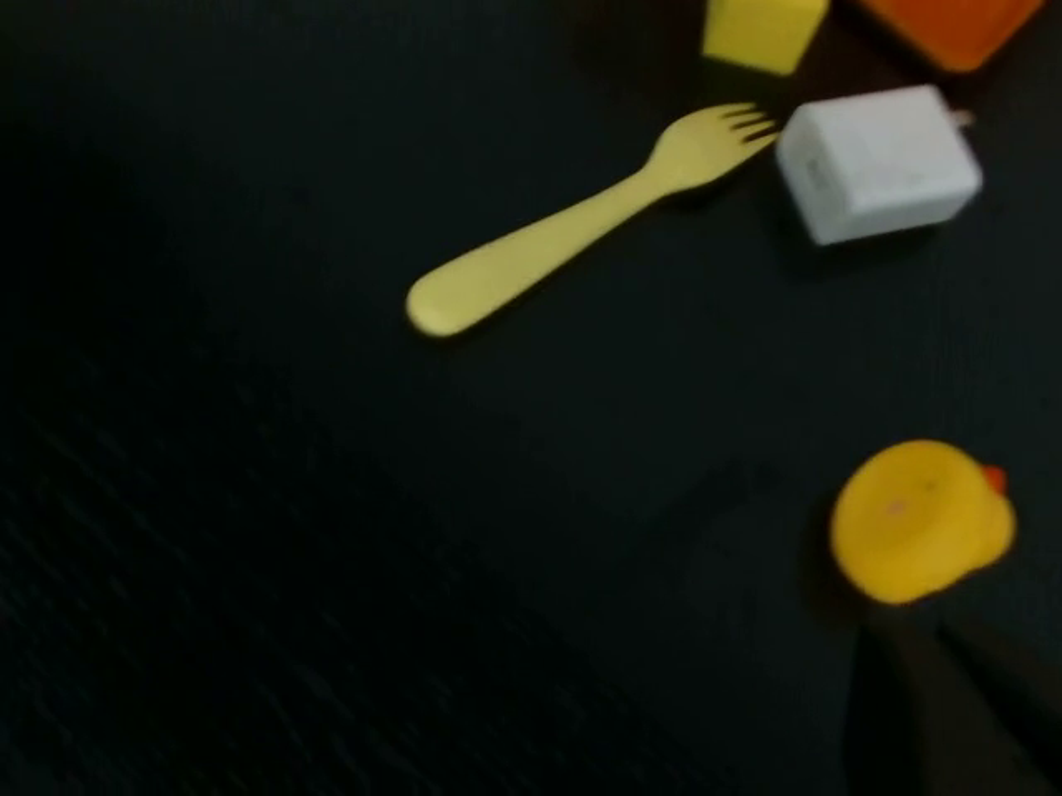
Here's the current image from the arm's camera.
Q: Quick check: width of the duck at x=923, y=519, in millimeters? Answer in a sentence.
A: The width across the duck at x=923, y=519 works out to 51 millimeters.
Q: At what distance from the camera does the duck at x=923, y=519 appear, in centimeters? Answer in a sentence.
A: Seen from the camera, the duck at x=923, y=519 lies at a depth of 29.9 centimeters.
